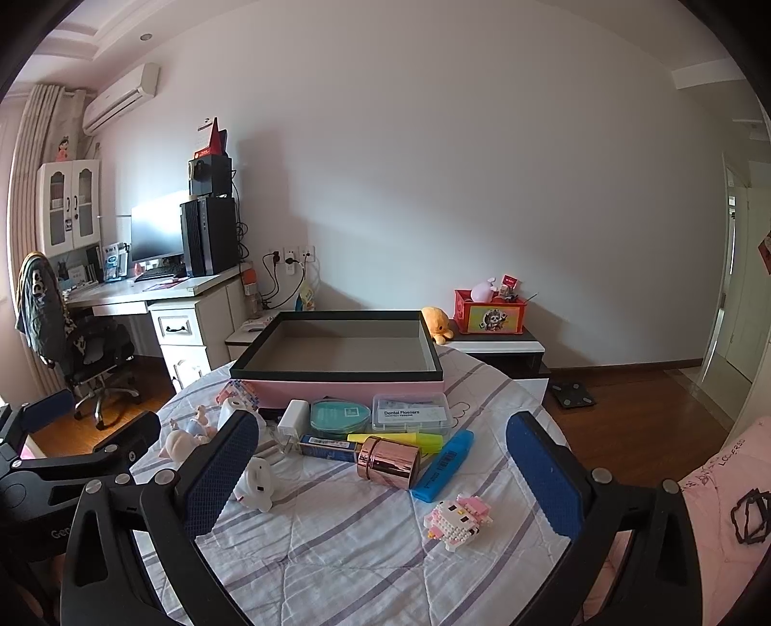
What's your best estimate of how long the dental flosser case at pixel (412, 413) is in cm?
9.1 cm.
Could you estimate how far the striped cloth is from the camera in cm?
19.9 cm.
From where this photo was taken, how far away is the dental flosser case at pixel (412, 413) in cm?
32.3 cm.
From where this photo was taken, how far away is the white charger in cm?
30.9 cm.
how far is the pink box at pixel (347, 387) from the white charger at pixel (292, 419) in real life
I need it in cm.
8.1 cm.
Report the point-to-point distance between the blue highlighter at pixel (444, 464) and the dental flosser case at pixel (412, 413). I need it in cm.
7.2 cm.
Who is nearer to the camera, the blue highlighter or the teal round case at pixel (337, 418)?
The blue highlighter.
